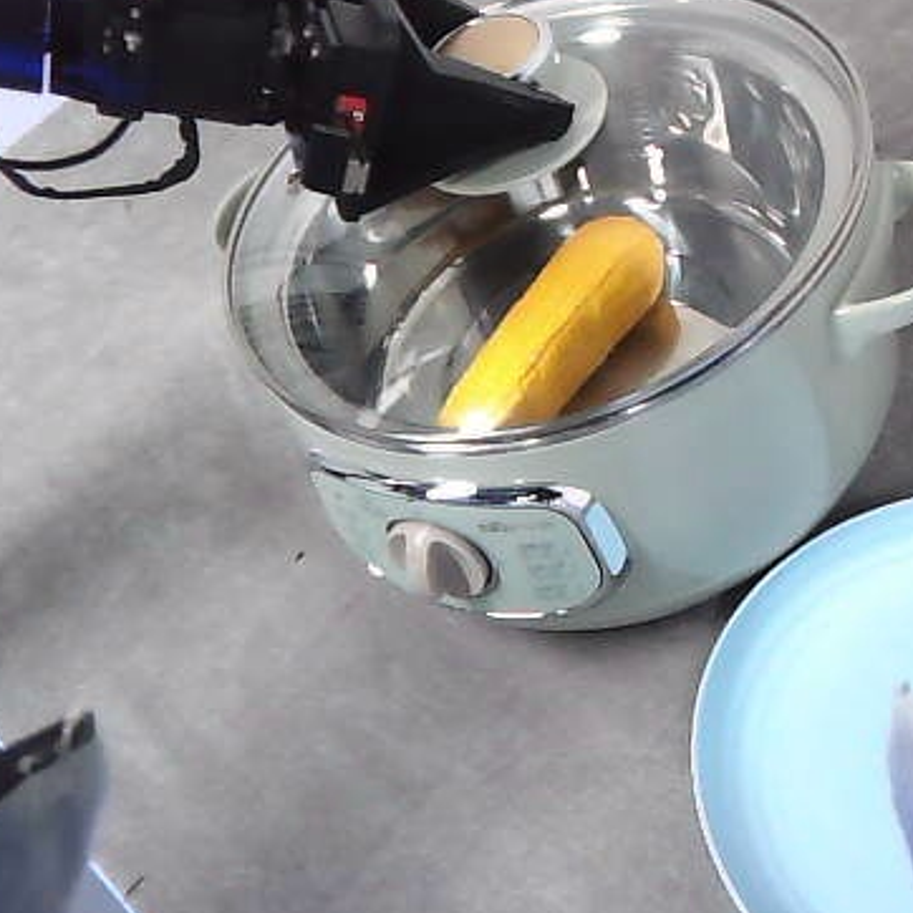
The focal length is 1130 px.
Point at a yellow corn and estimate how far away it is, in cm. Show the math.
Position in the image: (553, 324)
Edge pixels: (517, 300), (595, 372)
Apparent span = √((595 - 517)² + (372 - 300)²) = 106 px
Actual span ≈ 4.2 cm
Distance = focal length · actual span / apparent span = 1130 · 4.2 / 106 = 44.8 cm
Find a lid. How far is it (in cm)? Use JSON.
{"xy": [717, 150], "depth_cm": 46.8}
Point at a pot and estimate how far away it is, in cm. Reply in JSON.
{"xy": [740, 452], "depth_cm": 38.0}
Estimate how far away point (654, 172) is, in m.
0.488
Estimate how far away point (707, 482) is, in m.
0.383
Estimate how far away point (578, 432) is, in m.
0.355
